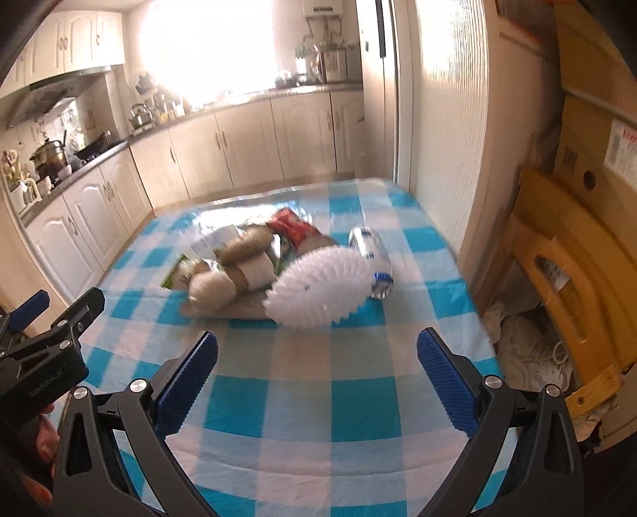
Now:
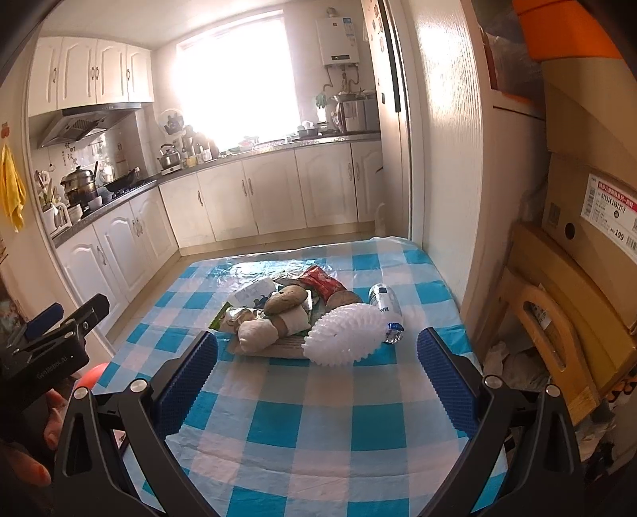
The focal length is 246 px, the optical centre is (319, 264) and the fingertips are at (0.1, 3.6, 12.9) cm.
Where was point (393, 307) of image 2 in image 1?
[380, 253]
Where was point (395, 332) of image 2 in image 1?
[383, 285]
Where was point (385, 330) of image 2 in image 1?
[371, 282]
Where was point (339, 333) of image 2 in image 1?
[312, 286]
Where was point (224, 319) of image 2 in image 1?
[177, 274]
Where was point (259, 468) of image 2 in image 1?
[220, 463]
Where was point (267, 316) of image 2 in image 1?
[223, 267]
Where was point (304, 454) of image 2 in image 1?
[273, 445]
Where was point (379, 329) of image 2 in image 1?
[363, 280]
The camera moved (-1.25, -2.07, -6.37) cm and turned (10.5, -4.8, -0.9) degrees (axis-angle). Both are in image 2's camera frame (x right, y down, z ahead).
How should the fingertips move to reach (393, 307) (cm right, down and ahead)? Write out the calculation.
Same point in image 1: (380, 253)
Lens distortion: too large to triangulate
Estimated depth ≈ 31.0 cm
Right of the camera ≈ 9.7 cm
Down from the camera ≈ 5.7 cm
Offset = (right, down, depth) − fingertips = (9.7, 5.7, 31.0) − (0.1, 3.6, 12.9) = (9.6, 2.1, 18.1) cm
Is that point where the fingertips would close? no
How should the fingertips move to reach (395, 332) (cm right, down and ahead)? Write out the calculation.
Same point in image 1: (383, 285)
Lens distortion: too large to triangulate
Estimated depth ≈ 28.7 cm
Right of the camera ≈ 9.4 cm
Down from the camera ≈ 8.4 cm
Offset = (right, down, depth) − fingertips = (9.4, 8.4, 28.7) − (0.1, 3.6, 12.9) = (9.3, 4.8, 15.8) cm
Is that point where the fingertips would close? no
